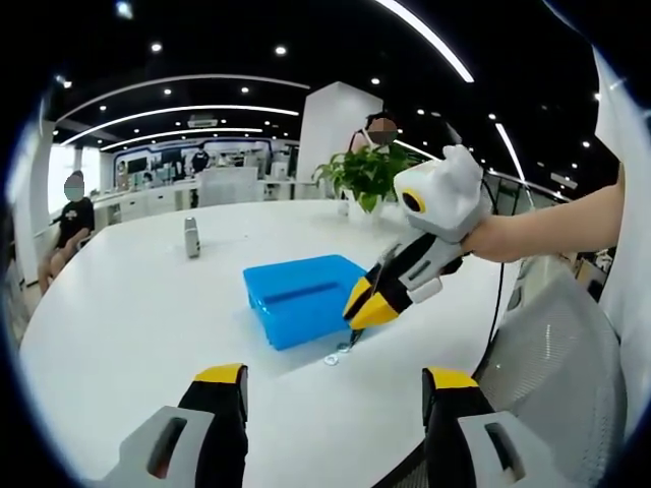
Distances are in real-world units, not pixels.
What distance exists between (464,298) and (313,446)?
38.7 centimetres

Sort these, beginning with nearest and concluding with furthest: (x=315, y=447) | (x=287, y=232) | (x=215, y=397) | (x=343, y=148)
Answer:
(x=215, y=397) → (x=315, y=447) → (x=287, y=232) → (x=343, y=148)

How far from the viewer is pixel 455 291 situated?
0.408 metres

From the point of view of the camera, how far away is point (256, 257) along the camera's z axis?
0.448 metres

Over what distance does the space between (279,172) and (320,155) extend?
2.467 ft

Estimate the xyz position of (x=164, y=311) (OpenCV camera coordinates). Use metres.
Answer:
(-0.260, 0.070, 0.240)

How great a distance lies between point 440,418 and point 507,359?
281 mm

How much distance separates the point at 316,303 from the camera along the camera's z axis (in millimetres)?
319

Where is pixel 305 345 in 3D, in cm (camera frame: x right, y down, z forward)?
(-3.7, 9.6, 24.3)

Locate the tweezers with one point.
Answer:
[353,333]

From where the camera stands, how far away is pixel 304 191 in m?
3.168

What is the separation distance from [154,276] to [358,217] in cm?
71.0

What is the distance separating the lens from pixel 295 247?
52.7cm

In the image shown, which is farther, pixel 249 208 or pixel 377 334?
pixel 249 208

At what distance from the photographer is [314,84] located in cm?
263.0

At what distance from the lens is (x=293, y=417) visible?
155mm

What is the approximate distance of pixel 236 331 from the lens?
0.797ft

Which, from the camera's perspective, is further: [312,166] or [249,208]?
[312,166]
